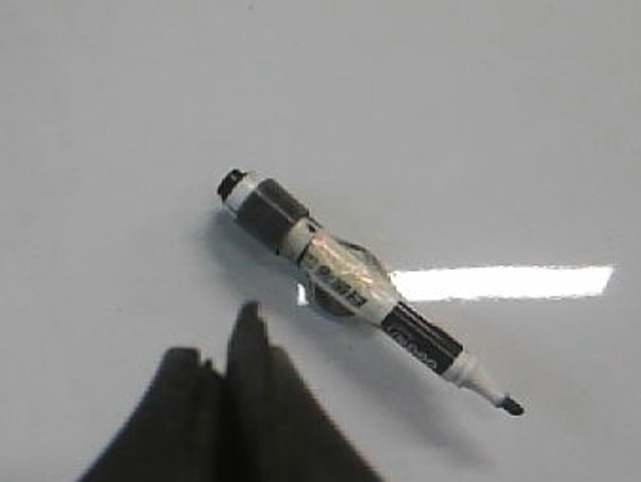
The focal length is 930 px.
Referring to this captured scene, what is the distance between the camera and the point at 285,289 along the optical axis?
0.370 meters

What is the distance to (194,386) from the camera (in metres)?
0.113

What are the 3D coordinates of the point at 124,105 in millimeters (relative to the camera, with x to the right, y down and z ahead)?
(-81, -56, 375)

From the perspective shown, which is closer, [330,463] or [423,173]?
[330,463]

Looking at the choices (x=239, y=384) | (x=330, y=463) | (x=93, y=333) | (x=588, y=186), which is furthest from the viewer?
(x=588, y=186)

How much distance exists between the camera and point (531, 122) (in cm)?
38.8

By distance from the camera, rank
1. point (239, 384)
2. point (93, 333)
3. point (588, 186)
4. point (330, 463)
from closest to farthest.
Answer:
point (330, 463) → point (239, 384) → point (93, 333) → point (588, 186)

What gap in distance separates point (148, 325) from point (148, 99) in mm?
93

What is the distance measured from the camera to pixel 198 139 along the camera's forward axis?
376 mm

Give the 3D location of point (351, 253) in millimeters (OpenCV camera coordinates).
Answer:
(12, 5, 354)

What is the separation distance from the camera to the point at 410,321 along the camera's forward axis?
13.60 inches

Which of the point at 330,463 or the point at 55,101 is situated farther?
the point at 55,101

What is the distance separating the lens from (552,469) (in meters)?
0.367

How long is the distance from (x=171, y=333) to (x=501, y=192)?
0.143 meters

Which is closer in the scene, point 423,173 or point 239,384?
point 239,384

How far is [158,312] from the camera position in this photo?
0.364 metres

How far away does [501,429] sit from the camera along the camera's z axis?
1.207ft

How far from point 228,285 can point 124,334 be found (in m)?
0.045

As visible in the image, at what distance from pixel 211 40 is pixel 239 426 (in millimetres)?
292

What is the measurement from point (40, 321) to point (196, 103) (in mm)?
108

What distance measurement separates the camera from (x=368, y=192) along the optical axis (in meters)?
0.378

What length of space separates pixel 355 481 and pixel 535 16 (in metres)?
0.337

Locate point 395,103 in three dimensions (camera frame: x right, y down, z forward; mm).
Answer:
(31, -57, 385)
